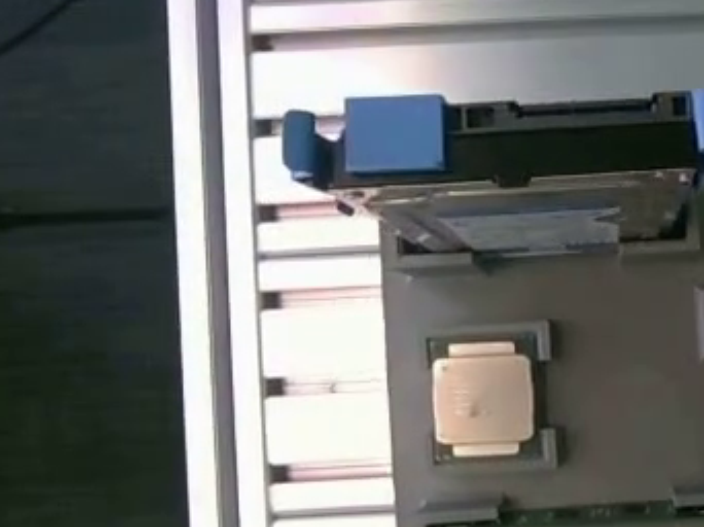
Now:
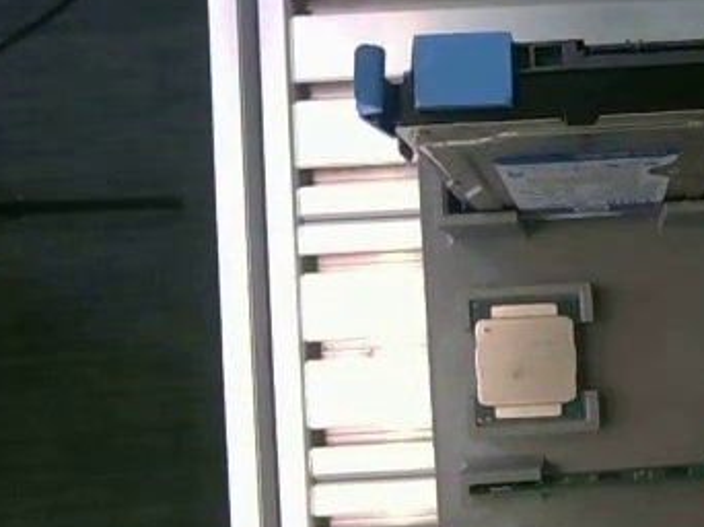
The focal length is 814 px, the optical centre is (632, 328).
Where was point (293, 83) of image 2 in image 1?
[253, 119]
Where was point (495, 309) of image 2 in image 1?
[452, 348]
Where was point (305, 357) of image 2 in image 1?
[266, 393]
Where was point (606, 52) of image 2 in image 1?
[539, 113]
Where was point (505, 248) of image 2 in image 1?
[464, 285]
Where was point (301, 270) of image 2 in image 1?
[262, 307]
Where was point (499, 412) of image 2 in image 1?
[457, 450]
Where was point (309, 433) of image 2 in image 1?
[270, 469]
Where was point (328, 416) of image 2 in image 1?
[289, 453]
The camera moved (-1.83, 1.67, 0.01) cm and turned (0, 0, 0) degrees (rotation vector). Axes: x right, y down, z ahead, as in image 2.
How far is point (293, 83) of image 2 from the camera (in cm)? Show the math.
Match in image 1: (253, 119)
Lens distortion: small
Corrected for the turn = (253, 119) rotated by (0, 0, 0) degrees = (253, 119)
Disparity in x = 253 - 293 = -40 px
Pixels from centre = 253 - 632 = -379 px
Depth = (focal length * move right - pixels from centre * move ahead) / disparity = (814 * (-1.83) - (-379) * 0.01) / (-40) = (-1489.62 - (-3.79)) / (-40) = -1485.83 / (-40) = 37.1 cm
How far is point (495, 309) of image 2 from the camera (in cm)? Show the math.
Match in image 1: (452, 348)
Lens distortion: small
Corrected for the turn = (452, 348) rotated by (0, 0, 0) degrees = (452, 348)
Disparity in x = 452 - 495 = -43 px
Pixels from centre = 452 - 632 = -180 px
Depth = (focal length * move right - pixels from centre * move ahead) / disparity = (814 * (-1.83) - (-180) * 0.01) / (-43) = (-1489.62 - (-1.8)) / (-43) = -1487.82 / (-43) = 34.6 cm
